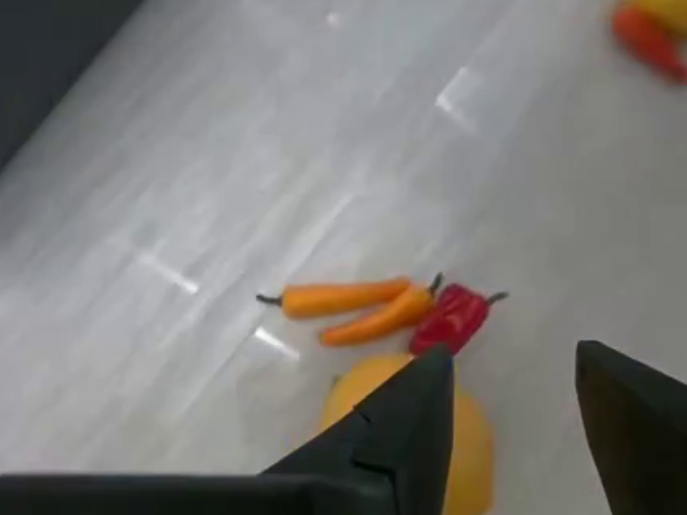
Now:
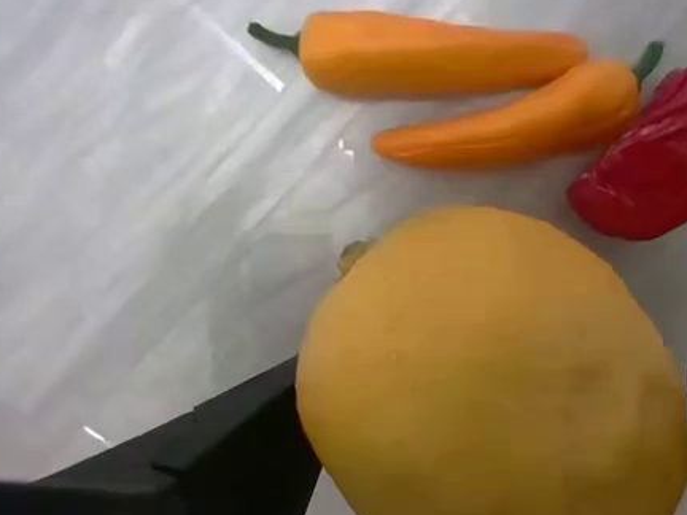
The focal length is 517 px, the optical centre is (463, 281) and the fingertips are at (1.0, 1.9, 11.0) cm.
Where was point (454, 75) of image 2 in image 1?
[352, 303]
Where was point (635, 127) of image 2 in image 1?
[433, 312]
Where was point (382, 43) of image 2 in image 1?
[320, 296]
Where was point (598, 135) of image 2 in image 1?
[417, 318]
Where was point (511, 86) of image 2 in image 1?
[377, 303]
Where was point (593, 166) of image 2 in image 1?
[417, 331]
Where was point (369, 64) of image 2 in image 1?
[315, 303]
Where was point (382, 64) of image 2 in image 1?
[321, 303]
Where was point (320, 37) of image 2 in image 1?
[293, 295]
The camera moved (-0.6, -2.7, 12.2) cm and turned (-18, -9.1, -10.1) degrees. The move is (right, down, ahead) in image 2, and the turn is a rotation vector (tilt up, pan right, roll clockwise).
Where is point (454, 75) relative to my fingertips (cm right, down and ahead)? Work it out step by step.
Match in image 1: (352, 303)
Lens distortion: small
Without the rotation = (352, 303) rotated by (18, 9.1, 10.1) degrees = (446, 126)
Shift in y = 126 − 75 = 51 px
Pixels from centre = 126 − 281 = -155 px
Depth = (focal length × move down − pixels from centre × move ahead) ÷ shift = (517 × (-2.7) − (-155) × 12.2) ÷ 51 = (-1395.9 − (-1891)) ÷ 51 = 495.1 ÷ 51 = 9.7 cm
Right of the camera = (x − centre x) × depth ÷ focal length = (454 − 463) × 9.7 ÷ 517 = -0.2 cm
Down from the camera = (y − centre y) × depth ÷ focal length = (75 − 281) × 9.7 ÷ 517 = -3.9 cm
Offset = (right, down, depth) − fingertips = (-0.2, -3.9, 9.7) − (1.0, 1.9, 11.0) = (-1.2, -5.8, -1.3) cm
Between the fingers? no
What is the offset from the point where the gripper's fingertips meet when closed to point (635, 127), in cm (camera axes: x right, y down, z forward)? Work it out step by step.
Match in image 1: (433, 312)
Lens distortion: small
Without the rotation = (433, 312) rotated by (18, 9.1, 10.1) degrees = (526, 148)
Shift in x = 526 − 635 = -109 px
Pixels from centre = 526 − 463 = 63 px
Depth = (focal length × move right − pixels from centre × move ahead) ÷ shift = (517 × (-0.6) − 63 × 12.2) ÷ (-109) = (-310.2 − 768.6) ÷ (-109) = -1078.8 ÷ (-109) = 9.9 cm
Right of the camera = (x − centre x) × depth ÷ focal length = (635 − 463) × 9.9 ÷ 517 = 3.3 cm
Down from the camera = (y − centre y) × depth ÷ focal length = (127 − 281) × 9.9 ÷ 517 = -2.9 cm
Offset = (right, down, depth) − fingertips = (3.3, -2.9, 9.9) − (1.0, 1.9, 11.0) = (2.3, -4.8, -1.1) cm
Between the fingers? no
